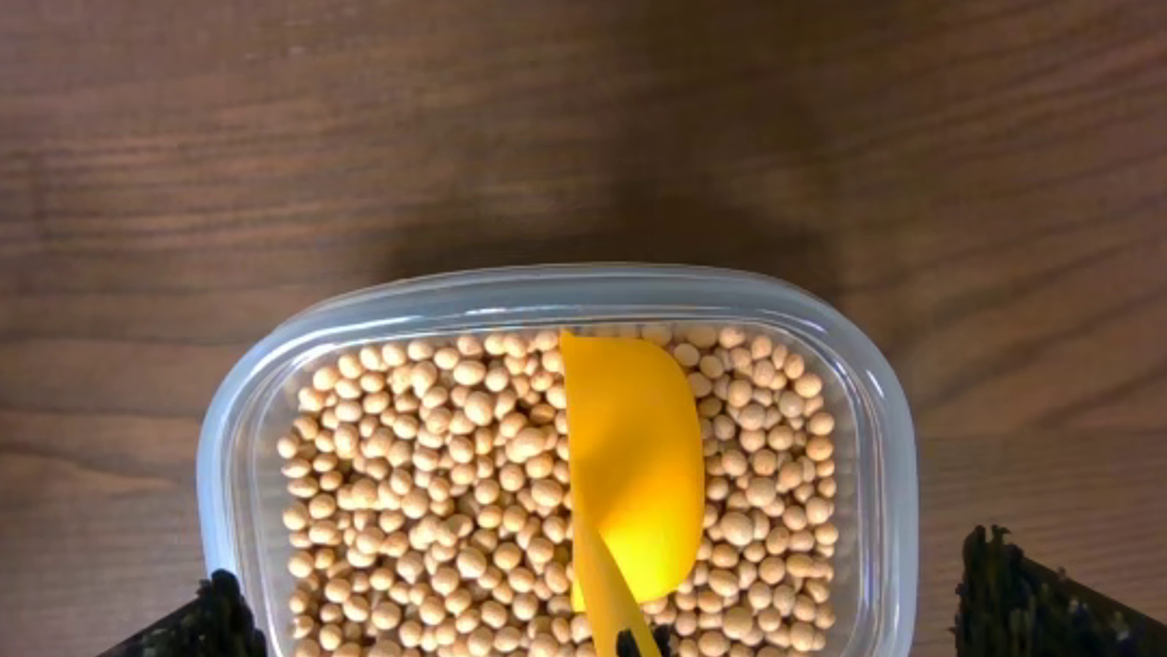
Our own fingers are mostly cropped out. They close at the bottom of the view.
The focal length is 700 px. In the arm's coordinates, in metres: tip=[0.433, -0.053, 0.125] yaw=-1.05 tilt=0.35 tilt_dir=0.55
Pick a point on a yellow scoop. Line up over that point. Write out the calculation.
Yellow scoop: at (632, 413)
Going straight down, the gripper lands at: (587, 536)
Error right in the picture ≈ 0.008 m
Error up in the picture ≈ 0.023 m
Picture right, in the arm's axes = (cos(yaw), sin(yaw)) = (cos(-1.05), sin(-1.05)) = (0.498, -0.867)
Picture up, in the arm's axes = (-sin(yaw), cos(yaw)) = (0.867, 0.498)
Move = error right * picture right + error up * picture up = 0.008 * (0.498, -0.867) + 0.023 * (0.867, 0.498) = (0.024, 0.005) m
New position = tip + move = (0.433, -0.053) + (0.024, 0.005) = (0.457, -0.048) m
Length of the move = sqrt(0.024^2 + 0.005^2) = 0.025 m
Lined up already (within 0.02 m)? 0.025 >= 0.02, so no
